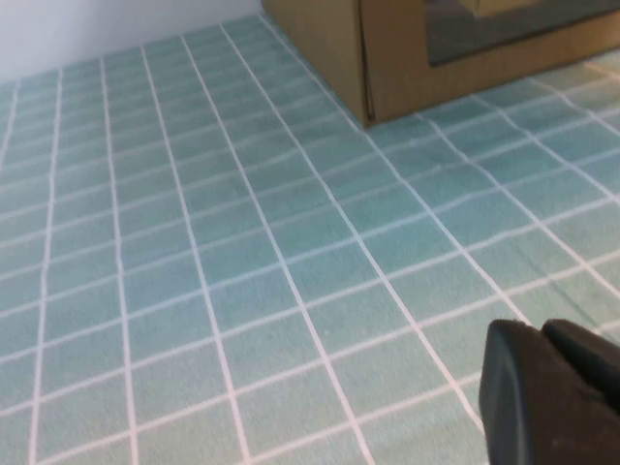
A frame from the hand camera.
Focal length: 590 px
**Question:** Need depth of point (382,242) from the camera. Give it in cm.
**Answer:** Looks like 34.6 centimeters.

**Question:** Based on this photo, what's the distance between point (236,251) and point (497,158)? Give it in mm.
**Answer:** 180 millimeters or so.

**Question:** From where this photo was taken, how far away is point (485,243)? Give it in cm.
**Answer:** 32.8 centimeters or so.

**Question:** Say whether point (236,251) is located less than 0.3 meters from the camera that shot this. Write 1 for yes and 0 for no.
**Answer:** 0

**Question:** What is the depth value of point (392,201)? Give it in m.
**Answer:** 0.374 meters or so.

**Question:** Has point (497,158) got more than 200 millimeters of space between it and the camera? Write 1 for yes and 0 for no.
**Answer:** 1

